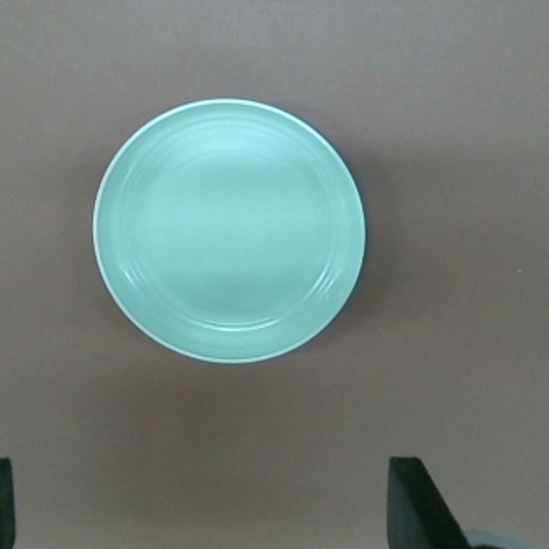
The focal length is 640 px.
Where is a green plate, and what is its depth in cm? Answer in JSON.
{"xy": [228, 225], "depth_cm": 48.0}
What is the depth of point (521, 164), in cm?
45.7
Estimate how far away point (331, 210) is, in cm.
46.5
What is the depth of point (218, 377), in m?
0.516
